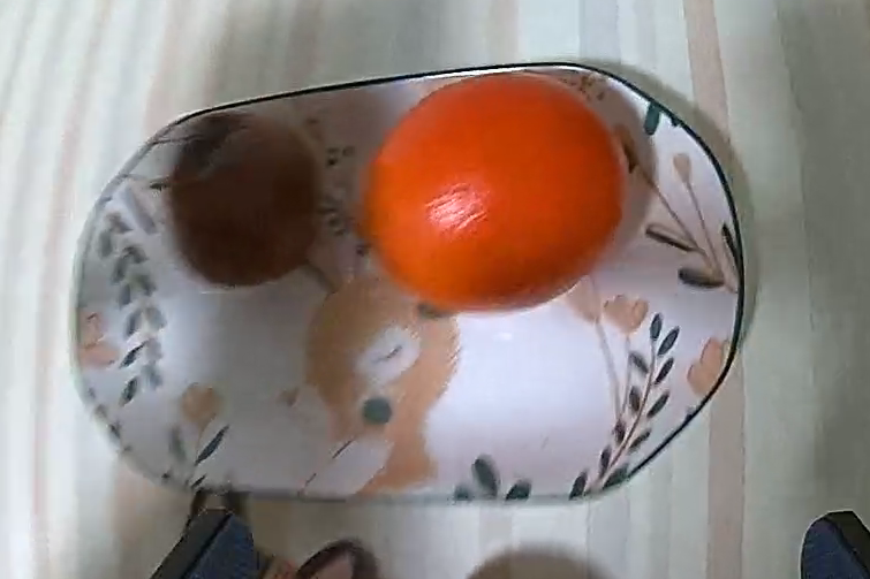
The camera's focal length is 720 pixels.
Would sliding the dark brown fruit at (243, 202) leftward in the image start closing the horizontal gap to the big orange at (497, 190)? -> no
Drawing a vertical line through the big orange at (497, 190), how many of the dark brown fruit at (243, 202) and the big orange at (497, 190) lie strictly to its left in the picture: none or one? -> one
